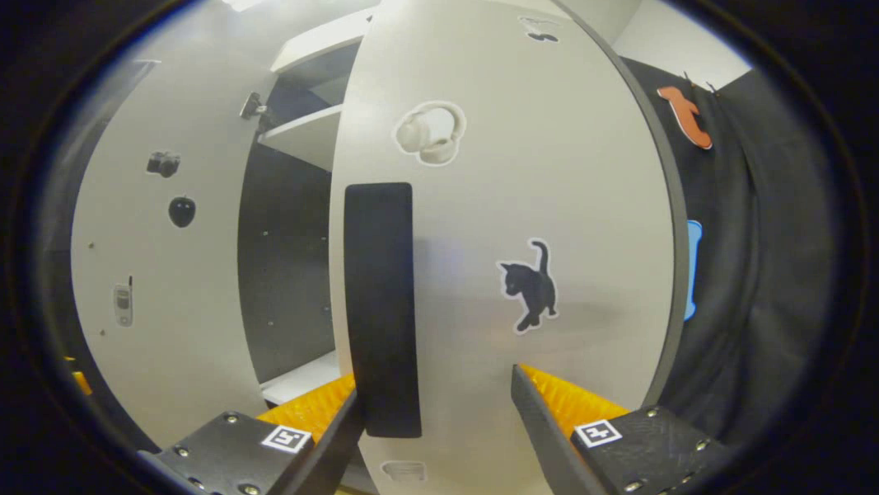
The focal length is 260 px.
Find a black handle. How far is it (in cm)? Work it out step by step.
Location: (377, 203)
Opposite edges: (346, 312), (414, 309)
Apparent size = √((414 − 346)² + (312 − 309)²) = 68 px
Real size ≈ 3.0 cm
Depth = focal length × real size / apparent size = 260 × 3.0 / 68 = 11.5 cm
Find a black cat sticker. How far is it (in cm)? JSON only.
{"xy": [527, 283], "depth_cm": 14.9}
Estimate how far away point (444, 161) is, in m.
0.154
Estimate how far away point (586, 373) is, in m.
0.144
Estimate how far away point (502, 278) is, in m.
0.150
